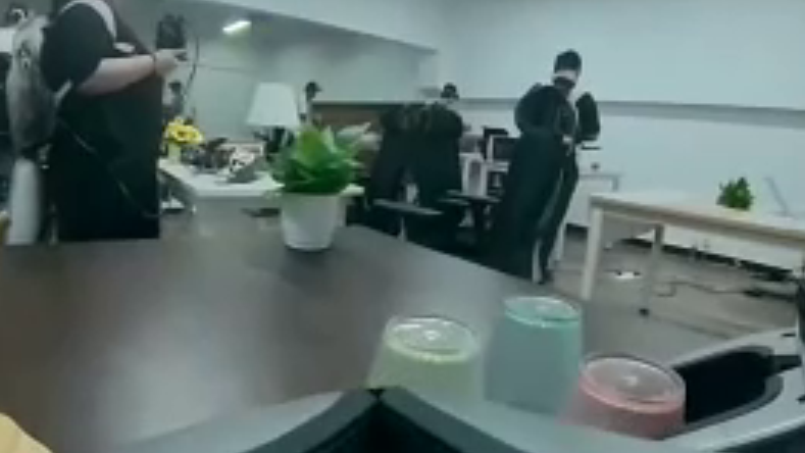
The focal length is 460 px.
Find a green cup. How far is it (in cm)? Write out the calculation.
Location: (430, 356)
Edge pixels: (374, 356), (482, 356)
Size in the image = 482 - 374 = 108 px
Actual size ~ 6.0 cm
Depth = focal length * actual size / size in the image = 460 * 6.0 / 108 = 25.6 cm
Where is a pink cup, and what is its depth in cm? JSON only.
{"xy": [625, 396], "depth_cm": 18.5}
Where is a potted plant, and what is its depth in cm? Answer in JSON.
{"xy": [313, 172], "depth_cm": 74.5}
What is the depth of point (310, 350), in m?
0.420
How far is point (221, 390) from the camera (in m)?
0.333
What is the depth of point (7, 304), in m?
0.417
